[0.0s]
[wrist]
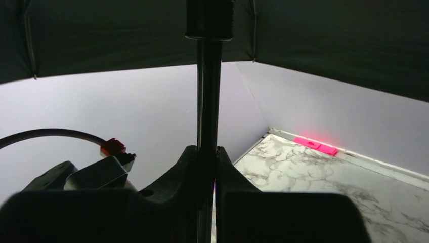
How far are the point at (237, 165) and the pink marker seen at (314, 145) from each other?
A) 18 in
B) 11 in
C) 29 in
B)
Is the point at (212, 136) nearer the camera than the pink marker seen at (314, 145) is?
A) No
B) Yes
B)
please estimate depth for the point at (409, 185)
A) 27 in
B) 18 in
B)
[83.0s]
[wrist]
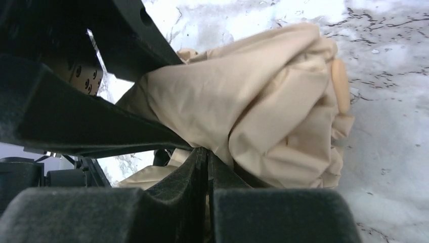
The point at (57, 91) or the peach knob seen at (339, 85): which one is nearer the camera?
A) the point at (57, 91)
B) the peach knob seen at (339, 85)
A)
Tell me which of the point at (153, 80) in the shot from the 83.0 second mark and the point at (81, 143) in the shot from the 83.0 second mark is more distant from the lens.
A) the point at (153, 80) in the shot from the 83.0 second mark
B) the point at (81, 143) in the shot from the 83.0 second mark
A)
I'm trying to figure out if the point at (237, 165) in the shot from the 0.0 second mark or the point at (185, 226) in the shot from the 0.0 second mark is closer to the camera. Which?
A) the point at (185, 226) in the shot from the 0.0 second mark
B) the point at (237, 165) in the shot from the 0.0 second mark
A)
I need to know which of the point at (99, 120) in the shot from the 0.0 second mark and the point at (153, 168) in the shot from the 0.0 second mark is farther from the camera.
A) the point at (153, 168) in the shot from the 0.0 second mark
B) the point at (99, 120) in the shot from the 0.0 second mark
A)
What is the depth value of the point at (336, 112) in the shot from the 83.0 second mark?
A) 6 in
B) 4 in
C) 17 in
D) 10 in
B)
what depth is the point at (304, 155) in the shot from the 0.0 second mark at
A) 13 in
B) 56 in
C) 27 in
C)
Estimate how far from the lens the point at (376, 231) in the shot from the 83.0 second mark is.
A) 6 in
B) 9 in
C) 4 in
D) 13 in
C)
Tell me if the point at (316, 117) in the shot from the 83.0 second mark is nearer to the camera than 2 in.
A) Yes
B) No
B)
